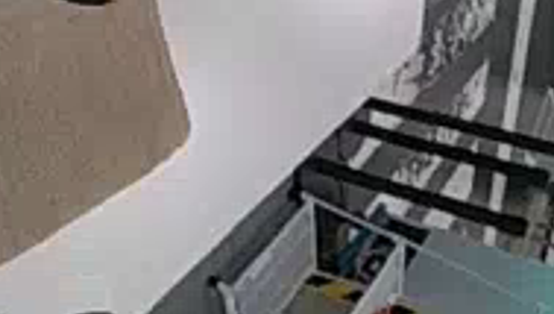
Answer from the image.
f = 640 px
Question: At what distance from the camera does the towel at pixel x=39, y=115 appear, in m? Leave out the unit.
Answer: 0.37

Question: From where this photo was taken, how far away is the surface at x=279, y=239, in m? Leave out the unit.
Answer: 2.37

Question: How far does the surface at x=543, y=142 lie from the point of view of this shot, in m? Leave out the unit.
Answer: 2.14

